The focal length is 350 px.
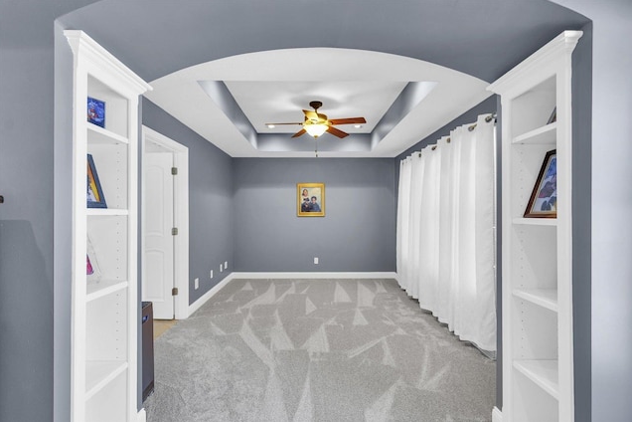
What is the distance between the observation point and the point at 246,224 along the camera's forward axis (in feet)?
21.8

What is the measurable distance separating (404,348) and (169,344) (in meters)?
2.25

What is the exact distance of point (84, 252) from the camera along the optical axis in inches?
58.8

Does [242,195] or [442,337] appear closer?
[442,337]

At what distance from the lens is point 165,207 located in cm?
428

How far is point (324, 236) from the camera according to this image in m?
6.64

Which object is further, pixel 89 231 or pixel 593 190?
pixel 89 231

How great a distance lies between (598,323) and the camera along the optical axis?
4.49ft

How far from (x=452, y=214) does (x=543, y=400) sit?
2.19m

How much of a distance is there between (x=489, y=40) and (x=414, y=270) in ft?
12.4

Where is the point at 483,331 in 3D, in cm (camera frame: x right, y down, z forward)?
(152, 110, 319)

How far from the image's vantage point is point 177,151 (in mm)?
4150

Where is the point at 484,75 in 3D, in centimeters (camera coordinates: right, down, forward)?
(92, -74, 192)

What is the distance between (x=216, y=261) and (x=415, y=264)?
305 centimetres

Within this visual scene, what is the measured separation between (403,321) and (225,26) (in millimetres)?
3585

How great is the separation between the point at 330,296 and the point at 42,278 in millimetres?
4227

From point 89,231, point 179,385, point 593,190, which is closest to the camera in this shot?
point 593,190

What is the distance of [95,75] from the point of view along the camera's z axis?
155cm

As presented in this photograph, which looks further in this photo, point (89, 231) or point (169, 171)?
point (169, 171)

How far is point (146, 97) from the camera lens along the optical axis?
10.3 feet

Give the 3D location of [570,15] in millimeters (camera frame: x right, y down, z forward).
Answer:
(996, -764, 1370)

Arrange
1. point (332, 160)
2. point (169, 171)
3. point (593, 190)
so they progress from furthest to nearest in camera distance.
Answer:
1. point (332, 160)
2. point (169, 171)
3. point (593, 190)

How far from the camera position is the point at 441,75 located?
259cm
